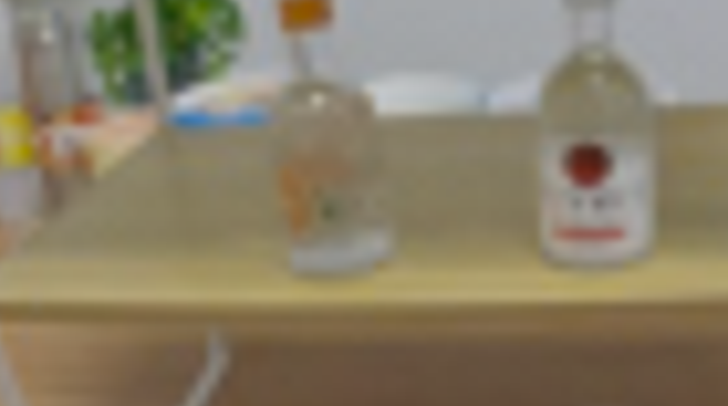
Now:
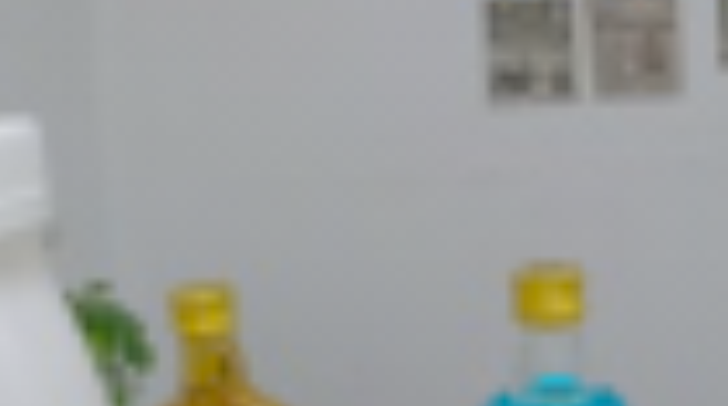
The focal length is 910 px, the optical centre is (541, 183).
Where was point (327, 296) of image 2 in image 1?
out of view
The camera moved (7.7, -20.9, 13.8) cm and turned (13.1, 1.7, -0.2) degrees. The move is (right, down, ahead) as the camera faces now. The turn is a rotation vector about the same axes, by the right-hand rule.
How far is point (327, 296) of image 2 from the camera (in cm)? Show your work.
Match in image 1: out of view, so can't triangulate
Depth by eye ≈ 199.0 cm
